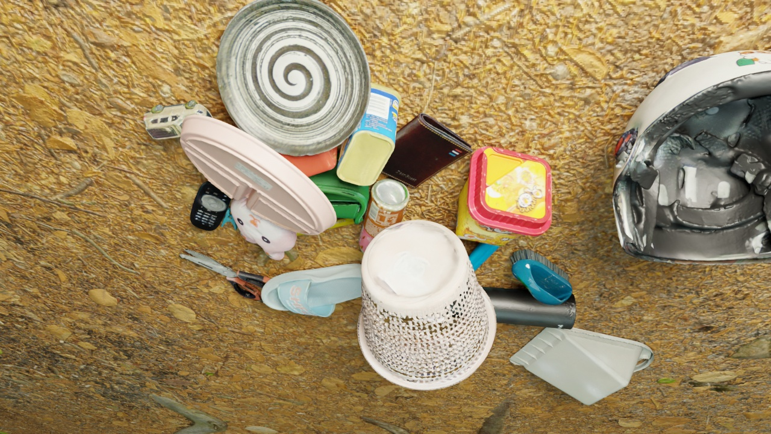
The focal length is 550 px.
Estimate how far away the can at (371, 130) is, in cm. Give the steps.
Opposite edges: (395, 90), (350, 183)
Physical size across the view ≈ 12.8 cm
Size in the image = √((395 − 350)² + (183 − 90)²) = 103 px
Depth = focal length × physical size / size in the image = 550 × 12.8 / 103 = 68.3 cm
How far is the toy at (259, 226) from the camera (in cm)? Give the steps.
Opposite edges: (230, 204), (293, 247)
Physical size across the view ≈ 12.3 cm
Size in the image = √((293 − 230)² + (247 − 204)²) = 76 px
Depth = focal length × physical size / size in the image = 550 × 12.3 / 76 = 89.0 cm
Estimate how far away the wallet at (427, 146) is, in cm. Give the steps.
Opposite edges: (382, 172), (450, 130)
Physical size across the view ≈ 11.0 cm
Size in the image = √((450 − 382)² + (172 − 130)²) = 80 px
Depth = focal length × physical size / size in the image = 550 × 11.0 / 80 = 75.6 cm
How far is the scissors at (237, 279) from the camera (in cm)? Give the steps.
Opposite edges: (179, 256), (264, 286)
Physical size across the view ≈ 17.6 cm
Size in the image = √((264 − 179)² + (286 − 256)²) = 90 px
Depth = focal length × physical size / size in the image = 550 × 17.6 / 90 = 107.6 cm
